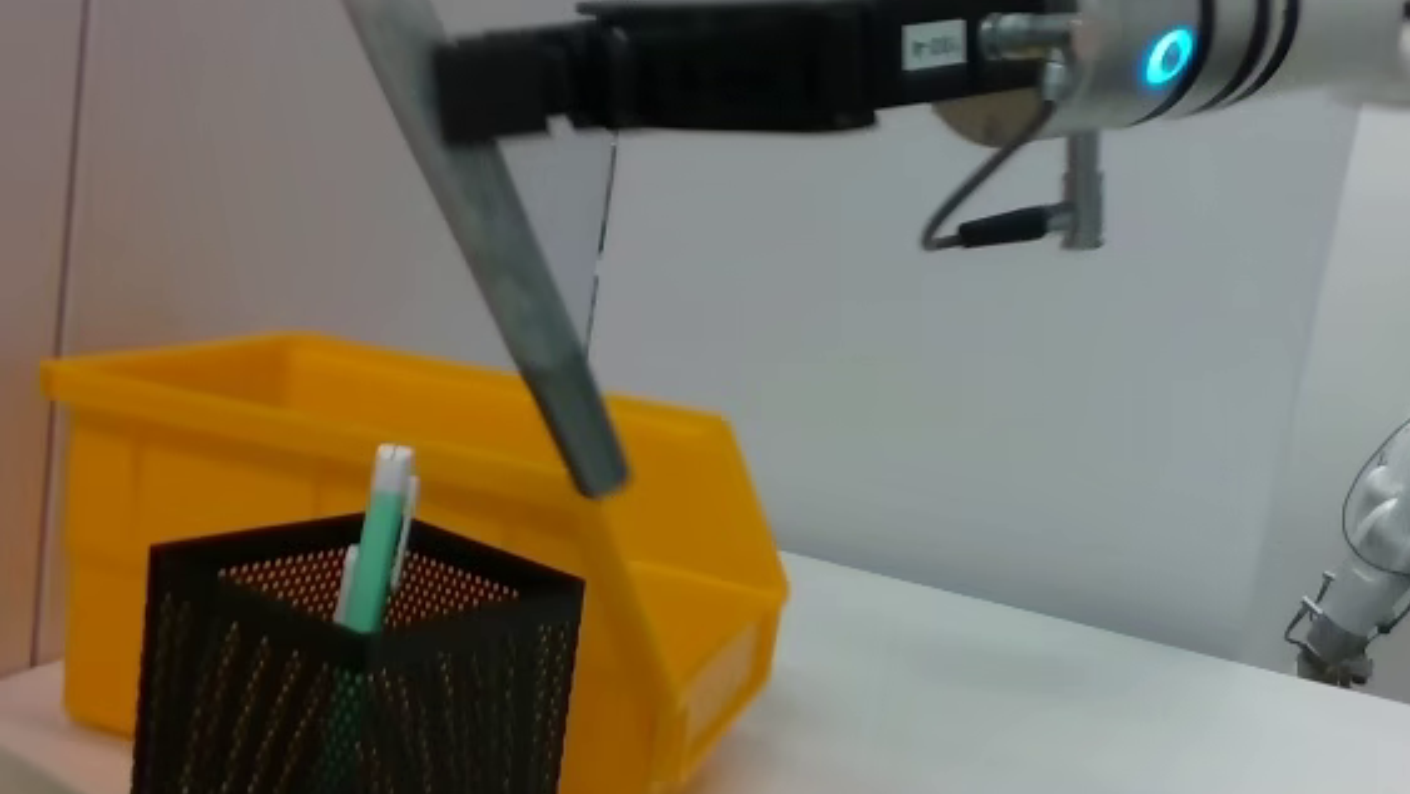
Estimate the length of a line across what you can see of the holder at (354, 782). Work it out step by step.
Real size ≈ 9.7 cm
Opposite edges: (132, 747), (557, 783)
Size in pixels = √((557 - 132)² + (783 - 747)²) = 427 px
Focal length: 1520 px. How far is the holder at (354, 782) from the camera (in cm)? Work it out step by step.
Distance = focal length · real size / size in pixels = 1520 · 9.7 / 427 = 34.5 cm
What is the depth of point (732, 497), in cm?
55.9
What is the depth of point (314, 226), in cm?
64.0
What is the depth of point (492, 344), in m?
0.80
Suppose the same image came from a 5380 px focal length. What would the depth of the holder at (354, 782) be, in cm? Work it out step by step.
Distance = focal length · real size / size in pixels = 5380 · 9.7 / 427 = 122.2 cm
